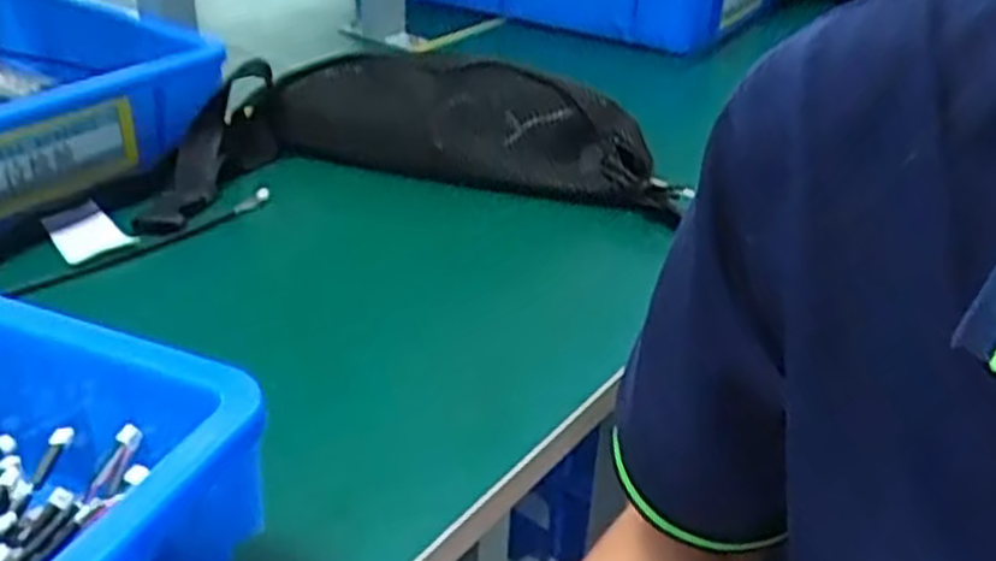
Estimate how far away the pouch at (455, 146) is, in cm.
64.4
